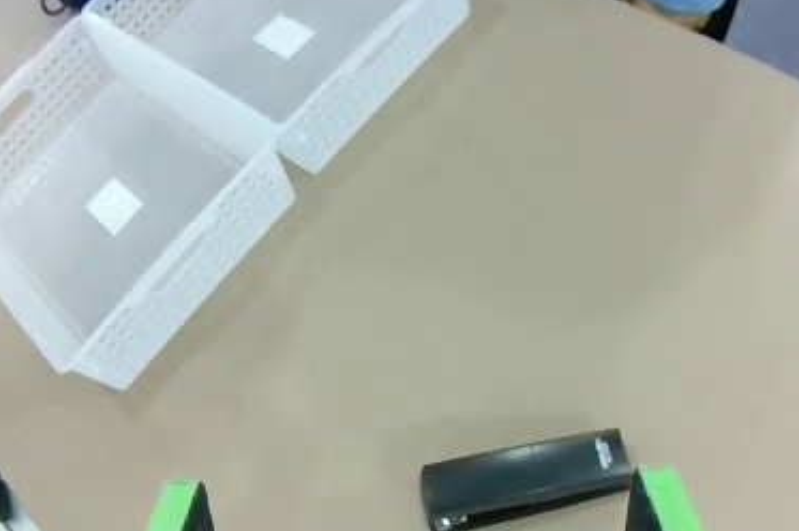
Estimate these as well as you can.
Measured end to end, the black stapler is approximately 0.114 meters.
Measured from the camera, the black stapler is 0.403 meters away.
